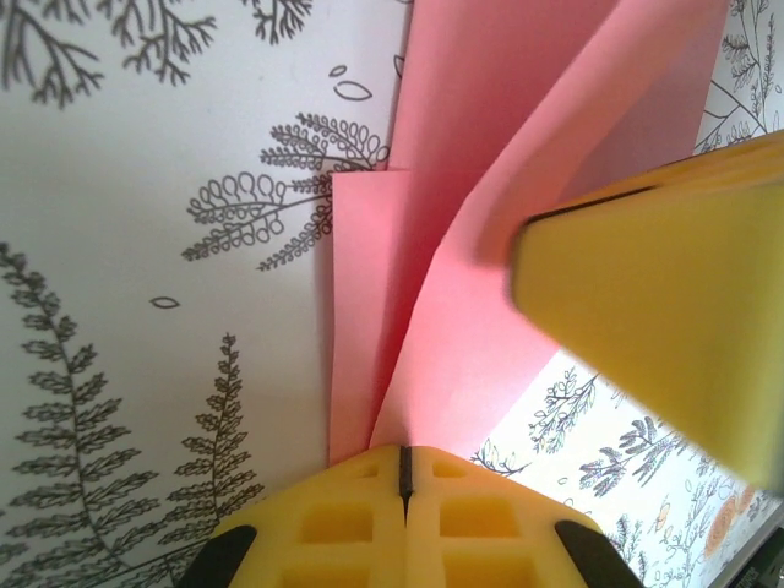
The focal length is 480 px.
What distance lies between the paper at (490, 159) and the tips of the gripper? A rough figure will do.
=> 6 cm.
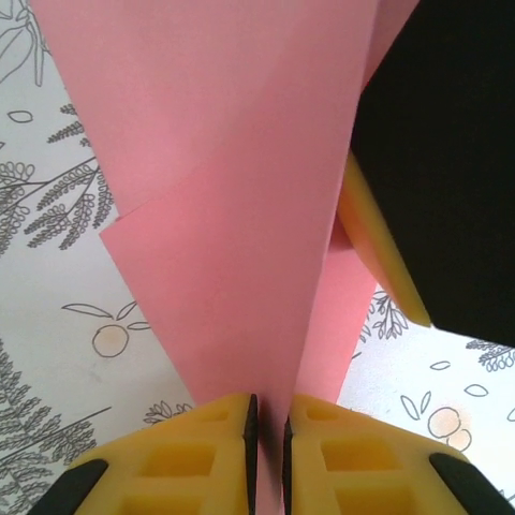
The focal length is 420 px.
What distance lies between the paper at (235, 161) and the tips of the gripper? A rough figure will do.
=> 6 cm.
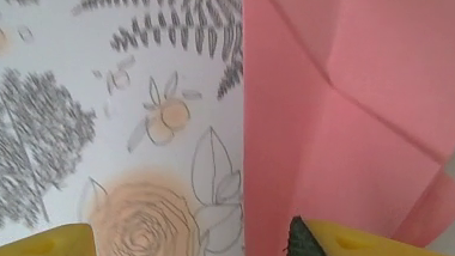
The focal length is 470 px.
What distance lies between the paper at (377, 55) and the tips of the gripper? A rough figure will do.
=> 10 cm.
